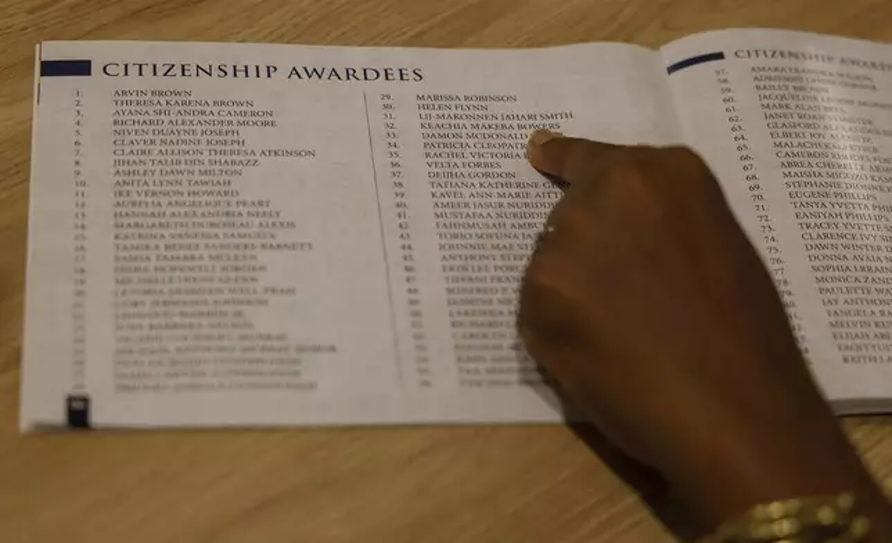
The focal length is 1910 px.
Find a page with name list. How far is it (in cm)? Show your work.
Location: (299, 226)
Endpoints: (28, 276), (676, 137)
Size in pixels = √((676 − 28)² + (276 − 137)²) = 663 px
Actual size ≈ 21.8 cm
Depth = focal length × actual size / size in pixels = 1910 × 21.8 / 663 = 62.8 cm
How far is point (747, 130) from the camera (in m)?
0.68
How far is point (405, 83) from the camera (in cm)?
67.2
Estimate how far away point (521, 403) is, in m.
0.61
